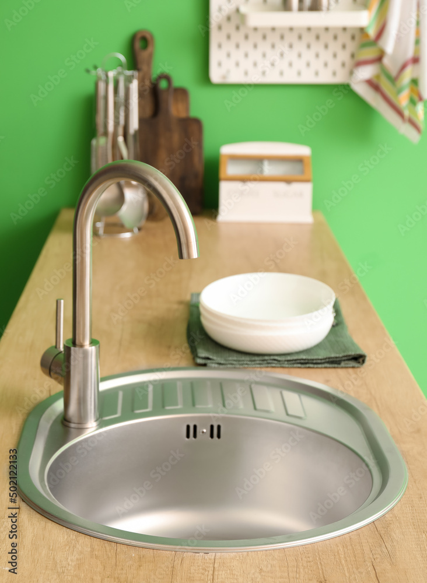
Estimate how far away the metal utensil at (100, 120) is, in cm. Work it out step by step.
Edge pixels: (99, 67), (98, 169)
True span: about 28.9 cm
Span in pixels = sqrt((99 - 98)^2 + (169 - 67)^2) = 102 px
Focal length: about 640 px
Distance from the camera = focal length * true span / span in pixels = 640 * 28.9 / 102 = 181.3 cm
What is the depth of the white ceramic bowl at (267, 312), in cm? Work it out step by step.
Edge pixels: (200, 312), (333, 312)
True span: about 25.1 cm
Span in pixels = 333 - 200 = 133 px
Distance from the camera = focal length * true span / span in pixels = 640 * 25.1 / 133 = 120.8 cm
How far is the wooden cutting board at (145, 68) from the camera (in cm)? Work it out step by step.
Edge pixels: (141, 30), (150, 117)
True span: about 27.0 cm
Span in pixels = sqrt((150 - 141)^2 + (117 - 30)^2) = 87 px
Distance from the camera = focal length * true span / span in pixels = 640 * 27.0 / 87 = 198.6 cm
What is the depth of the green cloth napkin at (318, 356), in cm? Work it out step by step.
Edge pixels: (188, 346), (366, 355)
True span: about 30.5 cm
Span in pixels = sqrt((366 - 188)^2 + (355 - 346)^2) = 178 px
Distance from the camera = focal length * true span / span in pixels = 640 * 30.5 / 178 = 109.7 cm
